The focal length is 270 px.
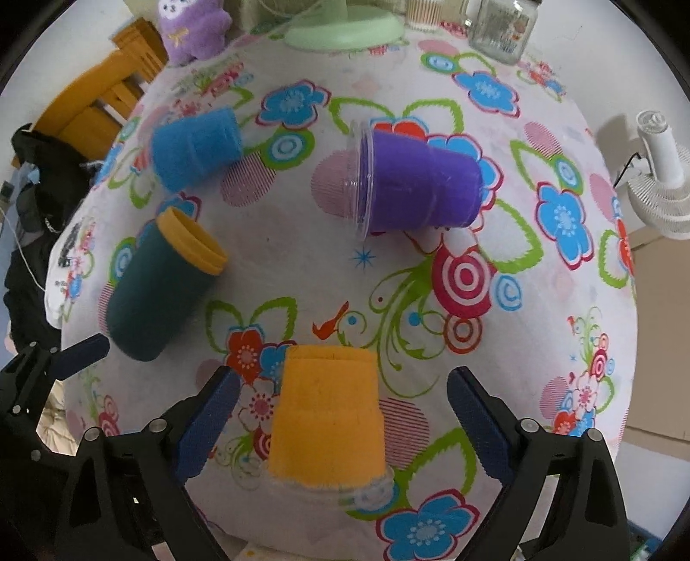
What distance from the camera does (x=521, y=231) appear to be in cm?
18.3

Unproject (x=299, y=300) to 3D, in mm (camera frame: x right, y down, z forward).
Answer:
(-32, 4, 191)

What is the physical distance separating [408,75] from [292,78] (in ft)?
0.445

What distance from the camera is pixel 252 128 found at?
0.223m

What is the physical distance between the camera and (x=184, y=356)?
0.192 metres

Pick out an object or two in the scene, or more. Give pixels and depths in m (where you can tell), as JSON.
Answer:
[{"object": "purple cup", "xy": [413, 185], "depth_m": 0.133}, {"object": "yellow cup", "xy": [329, 414]}]

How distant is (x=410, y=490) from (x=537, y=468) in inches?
6.03

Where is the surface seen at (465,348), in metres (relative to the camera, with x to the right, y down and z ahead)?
(0.089, 0.039, 0.174)

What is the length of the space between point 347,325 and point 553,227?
0.207m

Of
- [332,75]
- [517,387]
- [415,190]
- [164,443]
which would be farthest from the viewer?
[332,75]

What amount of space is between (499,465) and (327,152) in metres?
0.241

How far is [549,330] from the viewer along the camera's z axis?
0.168 metres

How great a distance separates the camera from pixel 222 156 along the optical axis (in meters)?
0.186

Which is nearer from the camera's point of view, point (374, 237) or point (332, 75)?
point (374, 237)

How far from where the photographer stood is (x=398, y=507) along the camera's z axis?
0.158 m

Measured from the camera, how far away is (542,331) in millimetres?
169

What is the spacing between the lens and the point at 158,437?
0.197 feet

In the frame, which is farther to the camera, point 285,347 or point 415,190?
point 285,347
